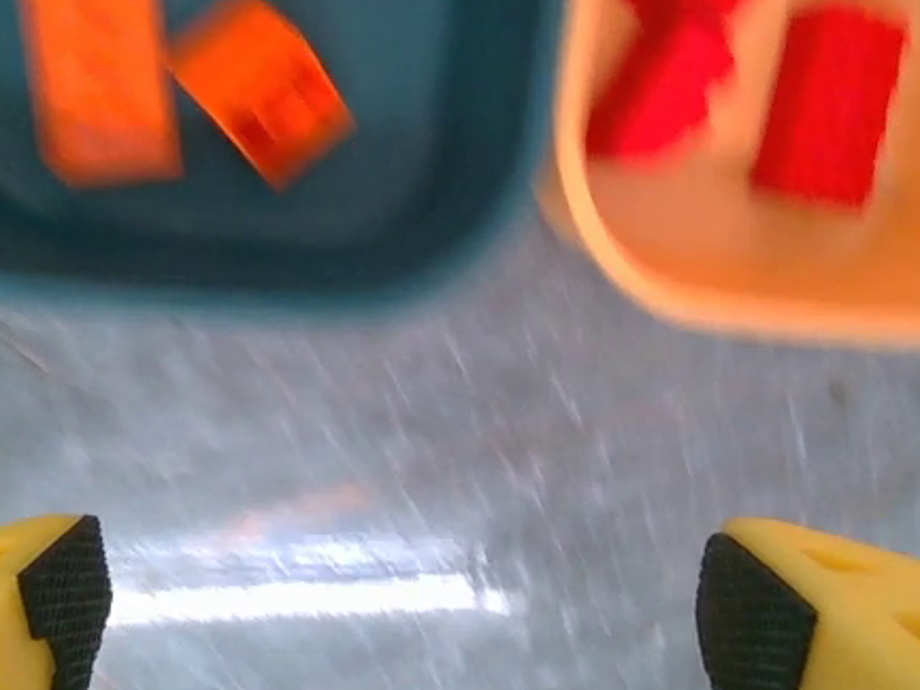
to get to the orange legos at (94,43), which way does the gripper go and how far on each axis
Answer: left 8.4 cm, up 2.3 cm and forward 15.6 cm
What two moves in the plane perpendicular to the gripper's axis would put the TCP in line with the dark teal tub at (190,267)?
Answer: left 5.5 cm and down 2.7 cm
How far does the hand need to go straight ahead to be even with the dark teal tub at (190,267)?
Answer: ~12.3 cm
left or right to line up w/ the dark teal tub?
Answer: left
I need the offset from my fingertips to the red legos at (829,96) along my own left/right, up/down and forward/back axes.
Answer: right 13.4 cm, up 0.0 cm and forward 19.0 cm
